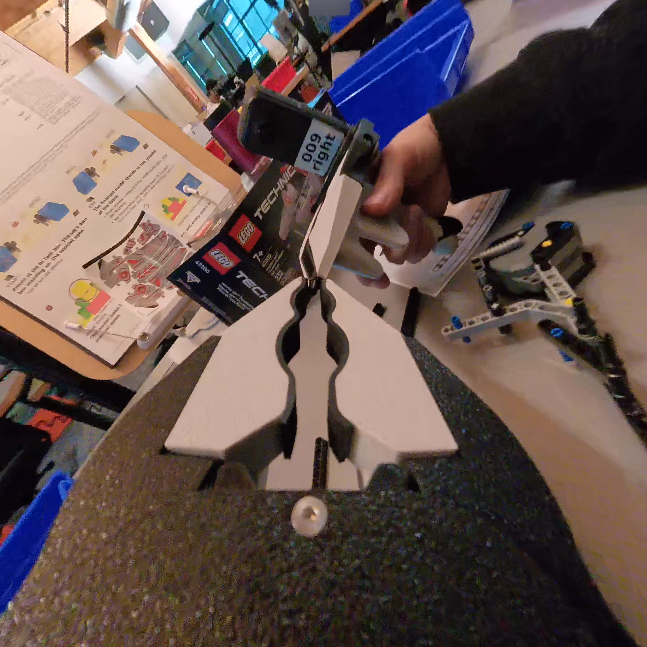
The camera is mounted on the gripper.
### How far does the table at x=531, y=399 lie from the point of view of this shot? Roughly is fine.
The camera is 18cm from the table at x=531, y=399.

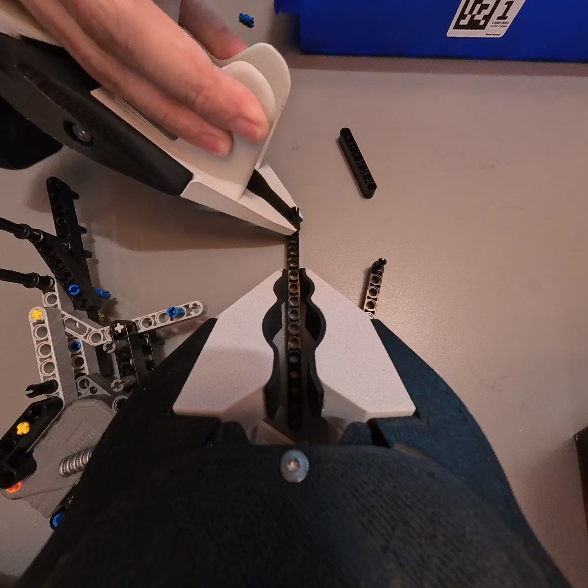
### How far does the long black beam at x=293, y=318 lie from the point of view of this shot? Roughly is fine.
The camera is 14cm from the long black beam at x=293, y=318.

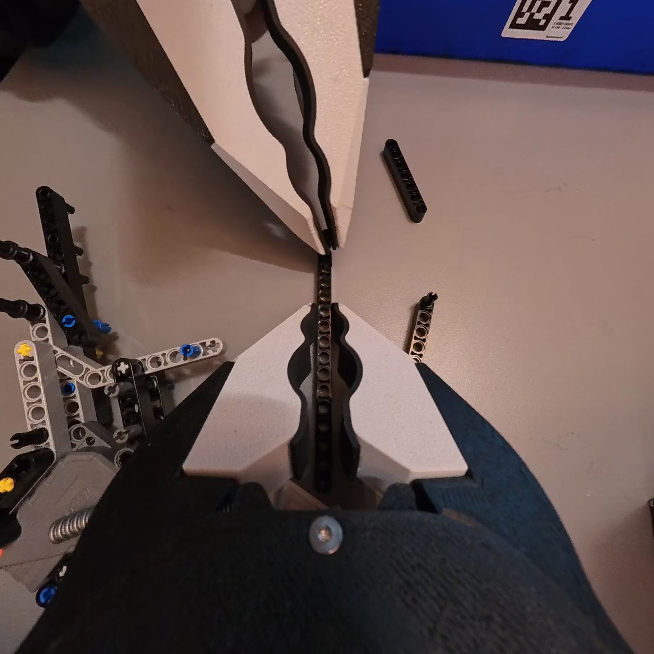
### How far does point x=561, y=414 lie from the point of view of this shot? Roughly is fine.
The camera is 14cm from point x=561, y=414.

